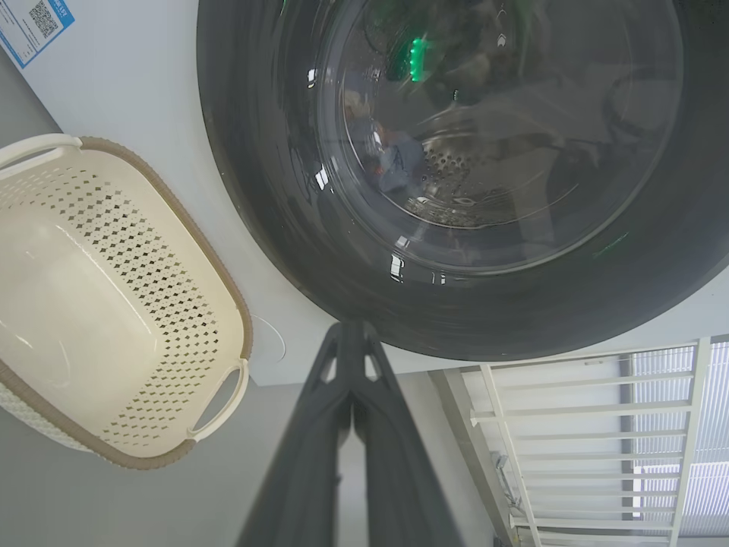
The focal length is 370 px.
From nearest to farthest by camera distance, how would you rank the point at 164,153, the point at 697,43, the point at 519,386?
the point at 697,43
the point at 164,153
the point at 519,386

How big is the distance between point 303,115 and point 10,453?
404 mm

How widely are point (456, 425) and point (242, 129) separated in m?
1.57

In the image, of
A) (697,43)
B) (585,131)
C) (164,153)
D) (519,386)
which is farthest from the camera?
(519,386)

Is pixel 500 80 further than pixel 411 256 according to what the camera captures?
No

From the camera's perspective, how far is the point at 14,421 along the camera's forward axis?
0.33 metres

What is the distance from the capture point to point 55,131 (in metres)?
0.41

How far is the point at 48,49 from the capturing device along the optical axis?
0.34m

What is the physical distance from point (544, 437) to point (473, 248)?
159.4 centimetres

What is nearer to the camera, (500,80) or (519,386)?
(500,80)

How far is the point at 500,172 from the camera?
34.6 centimetres

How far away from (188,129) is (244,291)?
0.21 meters

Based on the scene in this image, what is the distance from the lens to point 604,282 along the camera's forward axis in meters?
0.33

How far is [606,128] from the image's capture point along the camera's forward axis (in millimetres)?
289

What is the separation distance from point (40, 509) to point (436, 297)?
42.6 centimetres

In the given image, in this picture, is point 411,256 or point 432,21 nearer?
point 432,21

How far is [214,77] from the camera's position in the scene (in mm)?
294

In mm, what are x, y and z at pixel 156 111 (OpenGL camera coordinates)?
(-208, 163, -359)

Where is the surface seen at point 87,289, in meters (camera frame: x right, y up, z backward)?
(-0.323, -0.019, -0.423)

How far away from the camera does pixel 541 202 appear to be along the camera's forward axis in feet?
1.12

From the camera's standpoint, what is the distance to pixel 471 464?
5.552 feet

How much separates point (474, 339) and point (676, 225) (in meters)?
0.20

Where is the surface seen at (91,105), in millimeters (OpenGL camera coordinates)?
(-287, 176, -372)
